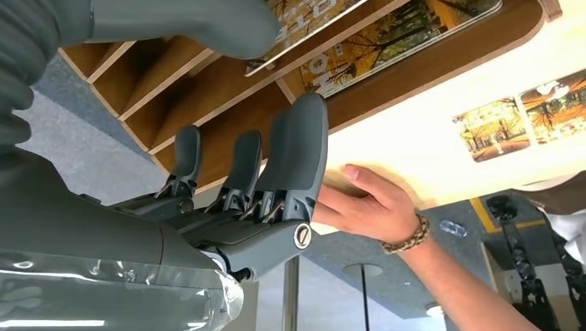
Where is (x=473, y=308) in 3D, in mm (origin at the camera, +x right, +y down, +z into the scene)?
(223, 178, 457)

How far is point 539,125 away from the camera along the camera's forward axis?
383mm

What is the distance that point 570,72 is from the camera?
1.080 ft

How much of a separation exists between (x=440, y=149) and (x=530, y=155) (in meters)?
0.10

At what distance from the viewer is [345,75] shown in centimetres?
16.3

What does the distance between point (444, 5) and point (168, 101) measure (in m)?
0.17

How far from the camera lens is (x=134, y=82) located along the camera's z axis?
210 mm

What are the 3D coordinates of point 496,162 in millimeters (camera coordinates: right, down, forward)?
(237, -4, 429)

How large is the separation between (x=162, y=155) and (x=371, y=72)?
0.14 m

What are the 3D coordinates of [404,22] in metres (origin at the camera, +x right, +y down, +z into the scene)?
(0.047, -0.060, 0.153)

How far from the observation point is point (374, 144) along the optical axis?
0.41 metres

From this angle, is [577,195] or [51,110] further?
[51,110]

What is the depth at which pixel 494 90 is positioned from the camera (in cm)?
34.4

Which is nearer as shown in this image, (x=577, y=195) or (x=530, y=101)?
(x=530, y=101)

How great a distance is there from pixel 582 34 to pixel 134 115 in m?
0.35

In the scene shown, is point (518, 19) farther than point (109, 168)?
No

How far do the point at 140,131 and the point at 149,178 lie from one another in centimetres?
146.9

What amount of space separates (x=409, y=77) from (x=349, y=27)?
1.26 inches

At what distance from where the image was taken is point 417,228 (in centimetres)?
46.1

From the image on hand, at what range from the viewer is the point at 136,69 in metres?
0.21

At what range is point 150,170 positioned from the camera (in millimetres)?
1536

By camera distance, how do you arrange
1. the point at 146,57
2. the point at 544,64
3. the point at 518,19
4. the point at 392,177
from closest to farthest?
the point at 518,19, the point at 146,57, the point at 544,64, the point at 392,177

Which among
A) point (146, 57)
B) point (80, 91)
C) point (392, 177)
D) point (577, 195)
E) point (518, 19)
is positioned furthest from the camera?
point (80, 91)
